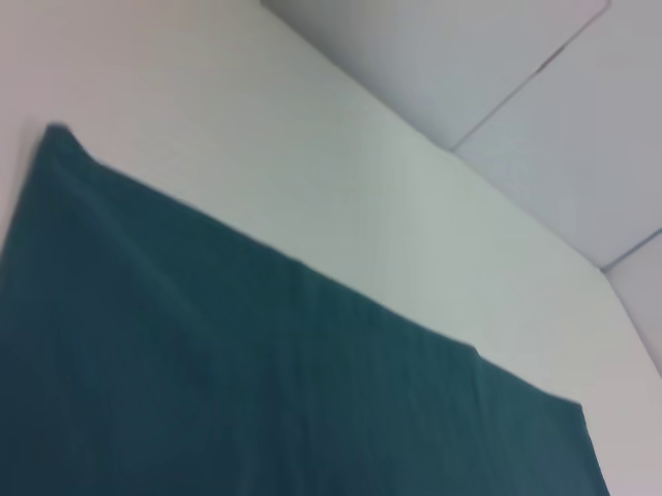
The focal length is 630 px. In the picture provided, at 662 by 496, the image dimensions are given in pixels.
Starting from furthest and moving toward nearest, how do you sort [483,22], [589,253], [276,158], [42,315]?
[589,253] → [483,22] → [276,158] → [42,315]

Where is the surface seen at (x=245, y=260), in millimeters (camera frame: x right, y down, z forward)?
(-51, 6, 406)

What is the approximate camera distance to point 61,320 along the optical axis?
0.29m

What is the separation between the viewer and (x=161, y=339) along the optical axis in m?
0.32

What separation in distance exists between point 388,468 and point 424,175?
0.43m

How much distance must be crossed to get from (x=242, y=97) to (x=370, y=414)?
30.0cm

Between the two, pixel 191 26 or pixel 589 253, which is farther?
pixel 589 253

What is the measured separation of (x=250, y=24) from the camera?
66.8 centimetres

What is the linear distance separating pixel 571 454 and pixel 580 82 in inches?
19.31

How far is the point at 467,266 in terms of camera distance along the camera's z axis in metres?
0.66

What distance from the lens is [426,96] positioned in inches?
32.24

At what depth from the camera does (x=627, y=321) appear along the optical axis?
3.095 ft

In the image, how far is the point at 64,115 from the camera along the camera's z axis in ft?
1.25

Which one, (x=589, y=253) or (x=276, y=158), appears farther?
(x=589, y=253)

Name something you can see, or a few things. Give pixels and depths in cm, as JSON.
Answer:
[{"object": "shirt", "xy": [208, 362], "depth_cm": 33.3}, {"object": "wall panel", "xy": [497, 62], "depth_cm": 79.4}]

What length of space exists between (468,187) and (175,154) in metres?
0.49

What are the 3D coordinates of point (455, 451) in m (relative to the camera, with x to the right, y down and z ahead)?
(0.090, 0.137, 0.437)

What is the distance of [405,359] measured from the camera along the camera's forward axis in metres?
0.47
